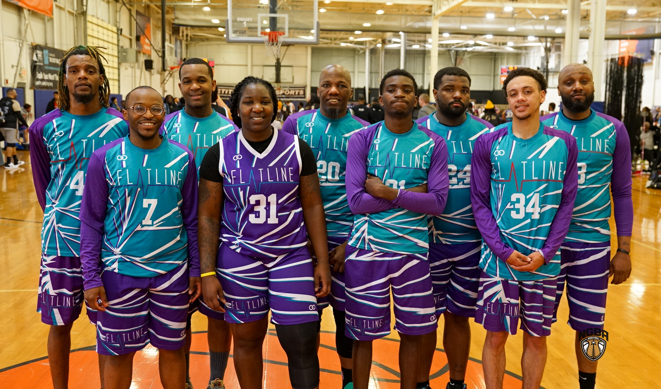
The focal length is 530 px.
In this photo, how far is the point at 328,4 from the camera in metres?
18.5

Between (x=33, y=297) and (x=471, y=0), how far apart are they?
55.7 ft

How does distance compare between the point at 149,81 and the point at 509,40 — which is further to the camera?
the point at 509,40

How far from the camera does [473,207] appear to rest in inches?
104

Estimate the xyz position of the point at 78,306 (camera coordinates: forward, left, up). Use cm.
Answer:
(261, 124, -55)

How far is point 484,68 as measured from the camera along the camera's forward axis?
105 feet

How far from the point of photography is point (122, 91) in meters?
19.2

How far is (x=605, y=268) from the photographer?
273 cm

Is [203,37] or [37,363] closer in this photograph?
[37,363]

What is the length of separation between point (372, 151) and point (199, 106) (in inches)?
38.9

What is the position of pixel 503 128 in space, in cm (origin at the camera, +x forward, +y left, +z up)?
(262, -85, 33)

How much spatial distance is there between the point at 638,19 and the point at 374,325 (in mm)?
22824

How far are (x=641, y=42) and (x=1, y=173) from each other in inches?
908

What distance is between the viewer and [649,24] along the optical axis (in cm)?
2047

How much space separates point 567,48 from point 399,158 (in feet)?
40.0

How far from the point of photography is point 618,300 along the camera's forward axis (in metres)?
4.78

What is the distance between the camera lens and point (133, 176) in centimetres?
227

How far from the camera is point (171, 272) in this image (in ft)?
7.67

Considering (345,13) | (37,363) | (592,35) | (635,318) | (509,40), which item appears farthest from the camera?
(509,40)

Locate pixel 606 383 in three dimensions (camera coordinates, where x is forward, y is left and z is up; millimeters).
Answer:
(3223, -1671, -1143)

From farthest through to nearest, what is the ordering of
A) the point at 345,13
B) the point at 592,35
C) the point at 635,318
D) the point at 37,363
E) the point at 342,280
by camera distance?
1. the point at 345,13
2. the point at 592,35
3. the point at 635,318
4. the point at 37,363
5. the point at 342,280

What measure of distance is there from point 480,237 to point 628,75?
36.8ft
